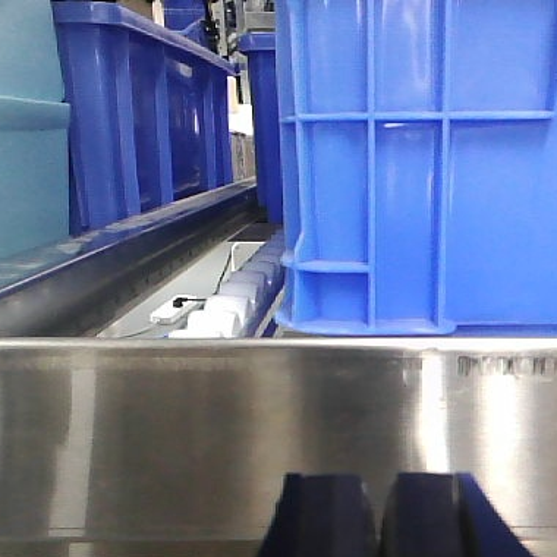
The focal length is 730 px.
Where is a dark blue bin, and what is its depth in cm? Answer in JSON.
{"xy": [255, 44], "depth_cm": 65.3}
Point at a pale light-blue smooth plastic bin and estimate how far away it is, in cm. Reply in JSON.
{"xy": [556, 167], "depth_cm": 27.8}
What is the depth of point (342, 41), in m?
0.261
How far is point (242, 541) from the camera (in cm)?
24.8
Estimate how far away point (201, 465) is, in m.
0.237
